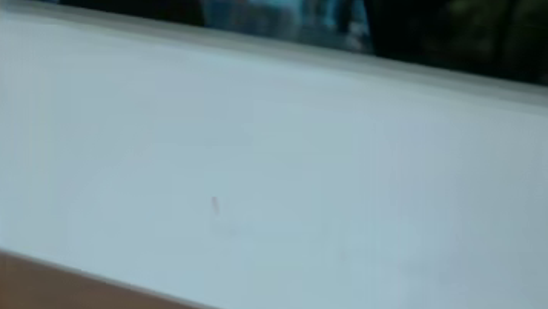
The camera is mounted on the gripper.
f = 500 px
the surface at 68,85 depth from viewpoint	66.3 centimeters
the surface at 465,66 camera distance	58.0 centimeters
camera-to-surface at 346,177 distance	60.8 centimeters
